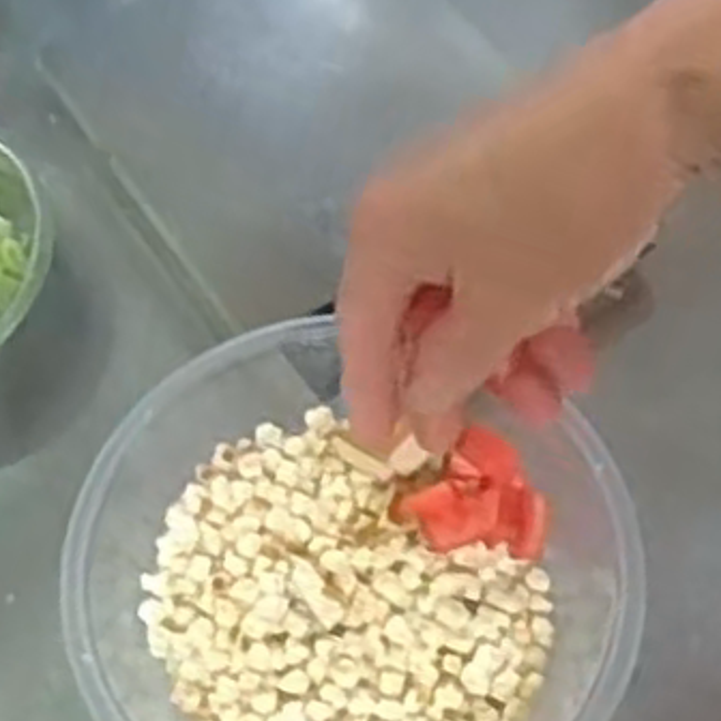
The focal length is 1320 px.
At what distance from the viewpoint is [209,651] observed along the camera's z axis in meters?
0.415

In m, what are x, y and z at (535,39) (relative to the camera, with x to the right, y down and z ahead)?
(0.073, -0.135, 0.575)

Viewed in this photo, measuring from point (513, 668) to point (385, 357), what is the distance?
0.117 metres

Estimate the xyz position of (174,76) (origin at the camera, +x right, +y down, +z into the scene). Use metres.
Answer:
(-0.079, -0.120, 0.566)

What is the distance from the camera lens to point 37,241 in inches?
19.78

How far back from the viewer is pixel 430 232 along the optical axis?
32.9 cm

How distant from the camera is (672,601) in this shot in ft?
1.498

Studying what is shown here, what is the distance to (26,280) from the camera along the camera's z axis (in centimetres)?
49.8

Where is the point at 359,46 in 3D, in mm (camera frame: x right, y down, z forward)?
(-1, -132, 569)

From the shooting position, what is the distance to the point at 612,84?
0.306m

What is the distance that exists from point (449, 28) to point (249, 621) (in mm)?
283

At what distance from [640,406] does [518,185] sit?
192mm

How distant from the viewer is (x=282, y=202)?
0.534 meters

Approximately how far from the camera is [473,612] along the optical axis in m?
0.416

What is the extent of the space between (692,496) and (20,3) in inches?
14.45

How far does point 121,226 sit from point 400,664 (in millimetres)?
231

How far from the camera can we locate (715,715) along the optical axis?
438mm

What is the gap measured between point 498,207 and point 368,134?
0.241 metres
